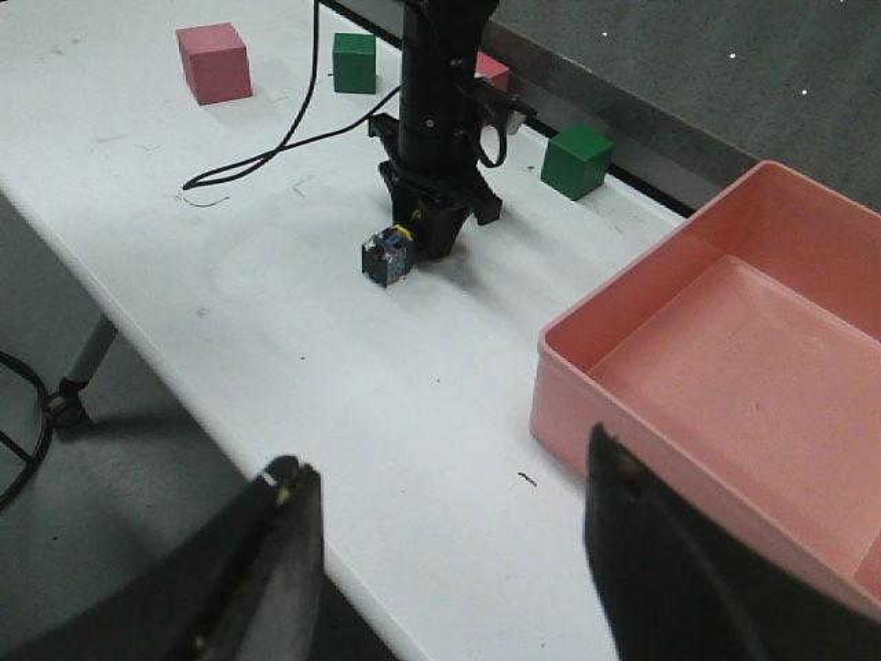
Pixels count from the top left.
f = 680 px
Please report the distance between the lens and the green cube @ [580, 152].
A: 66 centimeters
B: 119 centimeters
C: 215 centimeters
A
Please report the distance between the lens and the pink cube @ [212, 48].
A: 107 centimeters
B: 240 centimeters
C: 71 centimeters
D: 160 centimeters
C
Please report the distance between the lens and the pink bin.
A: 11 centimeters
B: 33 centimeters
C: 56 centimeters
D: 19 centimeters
C
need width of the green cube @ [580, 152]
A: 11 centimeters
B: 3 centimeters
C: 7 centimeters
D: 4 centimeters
C
